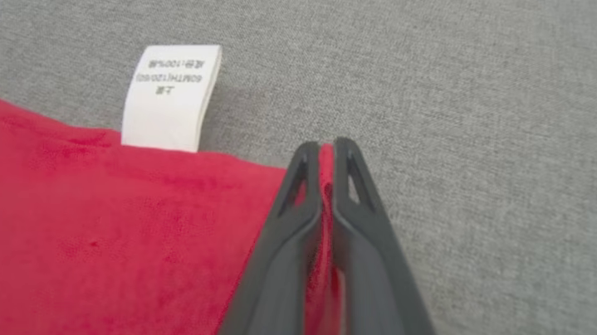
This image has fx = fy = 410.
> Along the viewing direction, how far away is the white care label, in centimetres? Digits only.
11.5
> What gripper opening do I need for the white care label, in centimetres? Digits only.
2.5
